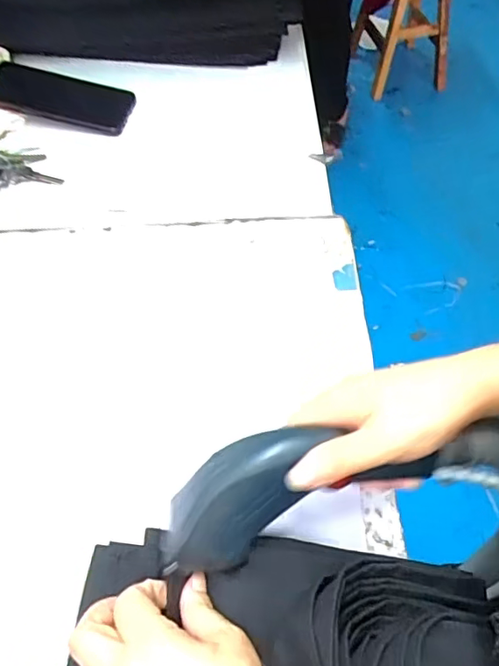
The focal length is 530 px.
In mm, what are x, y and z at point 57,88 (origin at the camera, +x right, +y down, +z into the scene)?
(-227, -289, 665)

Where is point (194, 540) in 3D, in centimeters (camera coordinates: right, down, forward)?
(-3.4, 13.0, 33.1)

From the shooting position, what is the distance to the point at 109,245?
0.565 metres

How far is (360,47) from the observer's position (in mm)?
2280

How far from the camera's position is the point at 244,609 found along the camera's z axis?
1.084ft

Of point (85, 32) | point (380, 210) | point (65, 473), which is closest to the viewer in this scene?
point (65, 473)

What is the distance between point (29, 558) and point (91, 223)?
1.204 ft

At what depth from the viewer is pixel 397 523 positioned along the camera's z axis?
38.5 cm

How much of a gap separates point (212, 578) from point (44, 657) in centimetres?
32.8

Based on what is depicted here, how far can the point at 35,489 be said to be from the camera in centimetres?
60.5

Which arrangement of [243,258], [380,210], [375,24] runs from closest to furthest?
[243,258], [380,210], [375,24]

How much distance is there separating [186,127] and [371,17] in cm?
182.4

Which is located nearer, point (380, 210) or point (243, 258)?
point (243, 258)

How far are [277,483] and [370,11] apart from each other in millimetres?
2269

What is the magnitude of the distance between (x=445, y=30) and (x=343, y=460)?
236.6 cm

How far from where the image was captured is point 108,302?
578 mm

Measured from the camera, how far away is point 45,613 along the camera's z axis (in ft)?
1.866

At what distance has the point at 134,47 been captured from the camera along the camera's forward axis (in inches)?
28.05

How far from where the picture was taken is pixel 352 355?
1.773ft

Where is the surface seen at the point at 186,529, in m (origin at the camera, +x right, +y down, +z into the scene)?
(-0.039, 0.123, 0.330)

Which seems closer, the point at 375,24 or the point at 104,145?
the point at 104,145

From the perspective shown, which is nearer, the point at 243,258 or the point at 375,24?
the point at 243,258

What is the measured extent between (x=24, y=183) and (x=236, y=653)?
523mm
